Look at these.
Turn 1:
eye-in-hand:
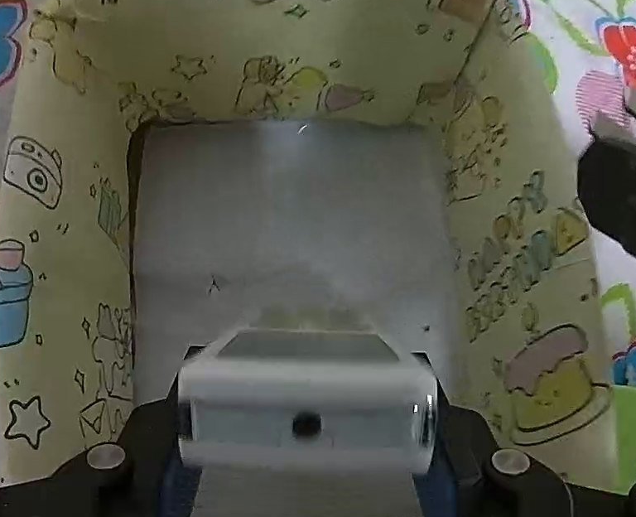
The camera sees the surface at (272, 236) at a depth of 212 millimetres.
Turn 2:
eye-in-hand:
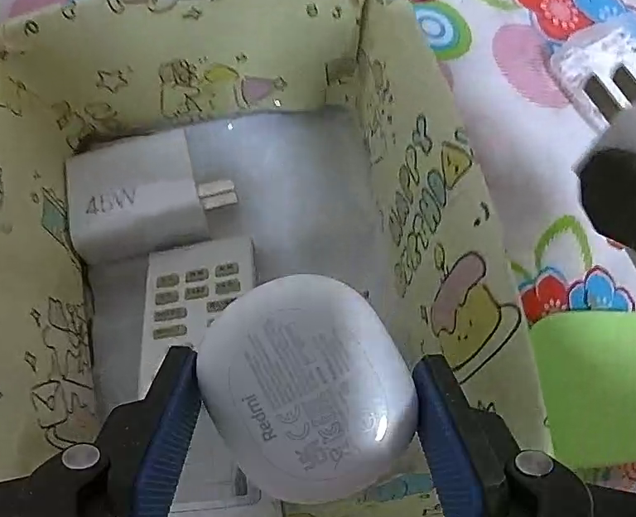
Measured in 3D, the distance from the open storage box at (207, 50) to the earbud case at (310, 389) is 142 millimetres.
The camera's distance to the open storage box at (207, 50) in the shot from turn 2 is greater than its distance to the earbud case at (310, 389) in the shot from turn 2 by 80 millimetres.
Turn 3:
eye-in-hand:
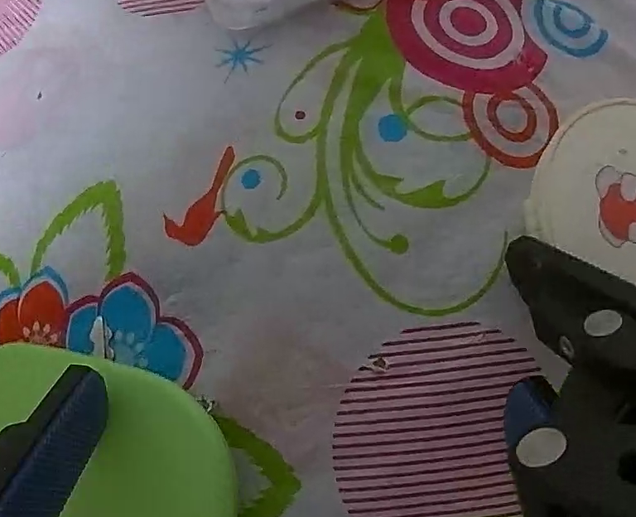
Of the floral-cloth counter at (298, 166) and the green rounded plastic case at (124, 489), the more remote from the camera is the floral-cloth counter.
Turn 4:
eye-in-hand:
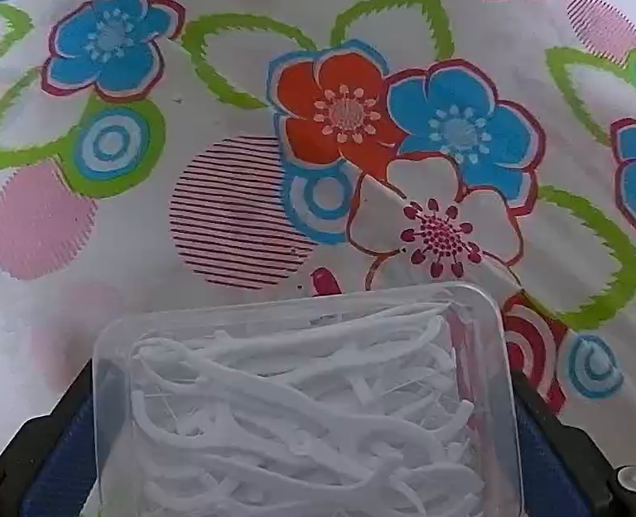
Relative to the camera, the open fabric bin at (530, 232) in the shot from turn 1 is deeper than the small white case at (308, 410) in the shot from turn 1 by 62 millimetres.
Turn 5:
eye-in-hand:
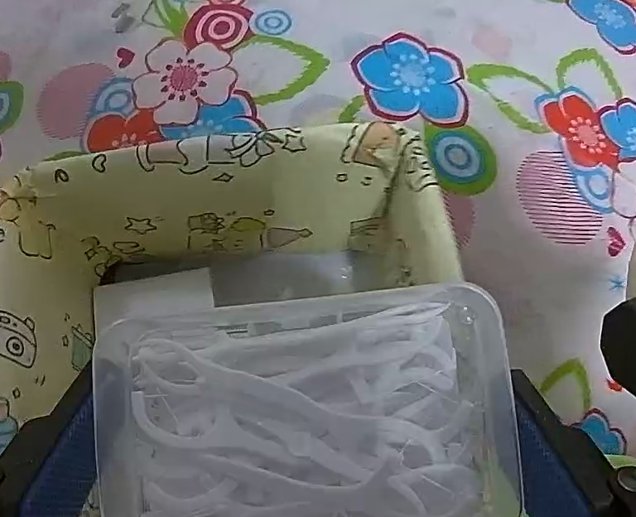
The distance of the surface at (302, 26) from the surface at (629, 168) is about 249 millimetres.
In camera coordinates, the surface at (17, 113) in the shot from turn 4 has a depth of 209 millimetres.
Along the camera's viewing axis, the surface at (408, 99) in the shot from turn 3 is 143 millimetres out.
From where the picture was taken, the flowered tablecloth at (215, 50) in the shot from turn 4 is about 221 millimetres away.
